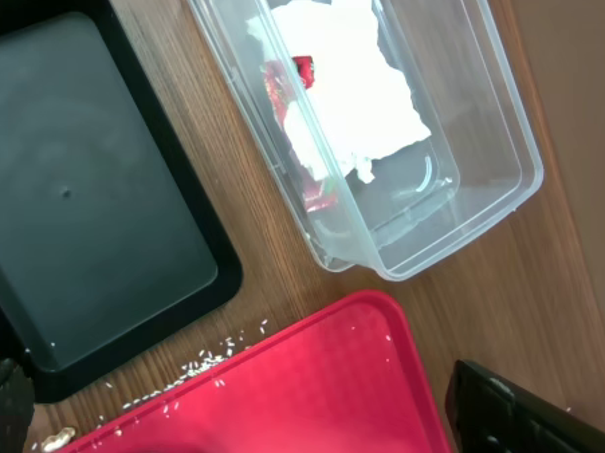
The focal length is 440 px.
<question>Is the red serving tray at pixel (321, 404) beyond where the jaws end up after a 360 mm advance along their pointing direction?
A) Yes
B) No</question>
<answer>B</answer>
<question>Which direction, left or right, aligns the end effector with the red serving tray?
A) right
B) left</question>
<answer>A</answer>
